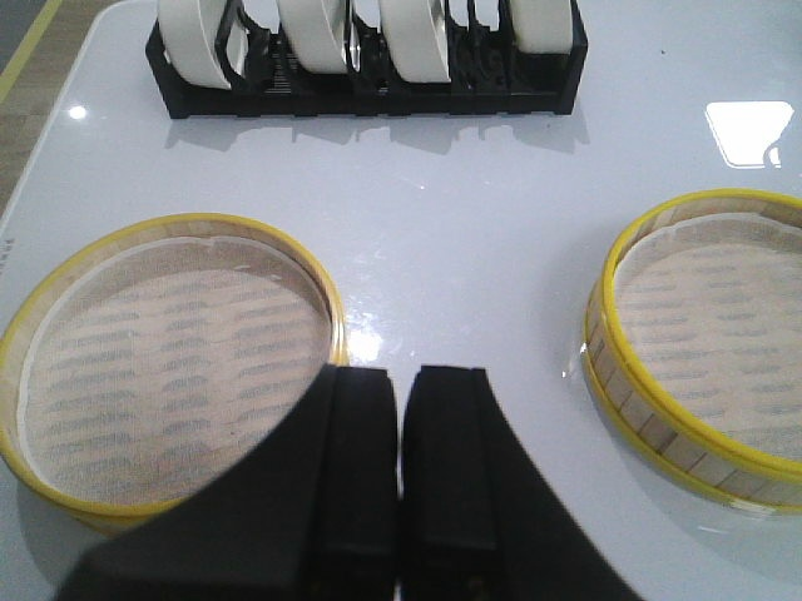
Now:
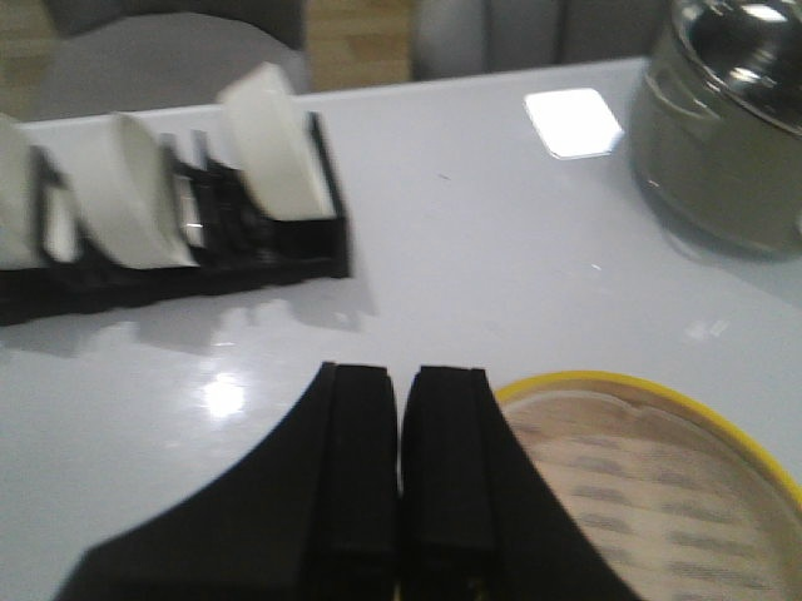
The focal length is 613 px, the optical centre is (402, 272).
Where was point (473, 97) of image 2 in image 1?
out of view
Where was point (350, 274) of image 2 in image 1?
[571, 110]
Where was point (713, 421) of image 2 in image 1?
out of view
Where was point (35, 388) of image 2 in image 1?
[322, 160]
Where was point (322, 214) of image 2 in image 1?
[559, 44]
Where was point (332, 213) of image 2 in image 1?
[573, 43]
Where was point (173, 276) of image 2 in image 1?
[428, 92]
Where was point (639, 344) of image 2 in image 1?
out of view
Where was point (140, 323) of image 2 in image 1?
[398, 129]
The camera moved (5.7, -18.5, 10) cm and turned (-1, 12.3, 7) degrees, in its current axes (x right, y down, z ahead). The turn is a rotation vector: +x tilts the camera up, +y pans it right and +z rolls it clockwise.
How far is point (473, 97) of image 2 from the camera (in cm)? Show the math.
Same point in image 1: out of view, so can't triangulate
Estimated depth ≈ 68.8 cm
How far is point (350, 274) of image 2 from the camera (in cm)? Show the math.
Same point in image 1: (571, 110)
Lens distortion: small
Corrected for the turn = (571, 110) rotated by (1, -12.3, -7) degrees = (415, 93)
Disparity in y = 93 - 274 = -181 px
Pixels from centre = 93 - 272 = -179 px
Depth = (focal length × move down - pixels from centre × move ahead) / disparity = (613 × (-18.5) - (-179) × 10) / (-181) = (-11340.5 - (-1790)) / (-181) = -9550.5 / (-181) = 52.8 cm
